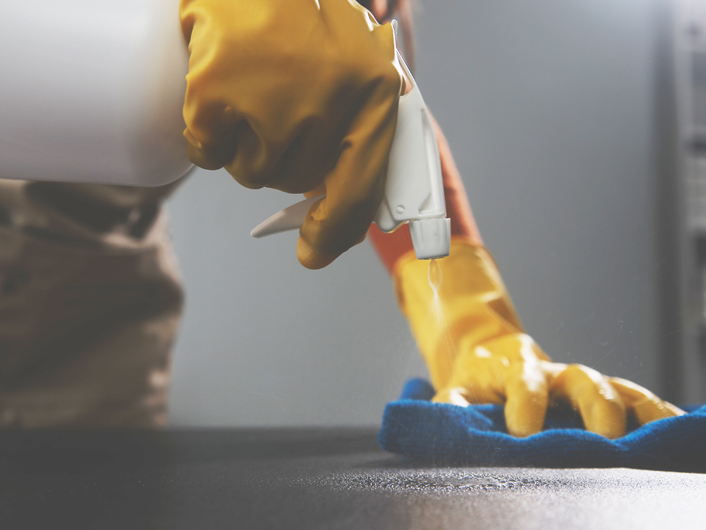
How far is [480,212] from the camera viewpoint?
1077mm

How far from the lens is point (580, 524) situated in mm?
237

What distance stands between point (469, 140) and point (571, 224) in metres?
0.61

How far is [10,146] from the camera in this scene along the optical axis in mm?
334

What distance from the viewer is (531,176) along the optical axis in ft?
4.01

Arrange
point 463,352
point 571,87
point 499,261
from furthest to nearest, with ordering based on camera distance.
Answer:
point 571,87 → point 499,261 → point 463,352

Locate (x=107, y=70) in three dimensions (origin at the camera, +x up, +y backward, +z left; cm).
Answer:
(11, -31, 14)

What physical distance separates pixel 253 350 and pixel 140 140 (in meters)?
0.86

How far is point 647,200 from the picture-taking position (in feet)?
6.11

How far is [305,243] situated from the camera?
0.40 meters

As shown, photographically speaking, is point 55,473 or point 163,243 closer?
point 55,473

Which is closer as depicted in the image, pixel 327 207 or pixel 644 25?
pixel 327 207

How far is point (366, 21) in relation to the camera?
36 cm

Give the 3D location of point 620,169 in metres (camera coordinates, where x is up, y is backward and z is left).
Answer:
(0.30, -1.70, -0.85)

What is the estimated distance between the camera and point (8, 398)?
0.80 metres

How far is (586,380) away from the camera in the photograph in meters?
0.48

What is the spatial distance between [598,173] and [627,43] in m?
0.85

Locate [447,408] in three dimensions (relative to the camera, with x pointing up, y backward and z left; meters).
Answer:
(-0.11, -0.43, -0.07)

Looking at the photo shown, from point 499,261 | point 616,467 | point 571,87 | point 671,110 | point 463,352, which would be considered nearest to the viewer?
point 616,467

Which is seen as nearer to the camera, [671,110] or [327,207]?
[327,207]

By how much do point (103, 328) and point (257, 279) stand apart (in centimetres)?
44

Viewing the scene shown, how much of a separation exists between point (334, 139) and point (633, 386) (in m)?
0.35

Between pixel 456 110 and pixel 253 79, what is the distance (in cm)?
121
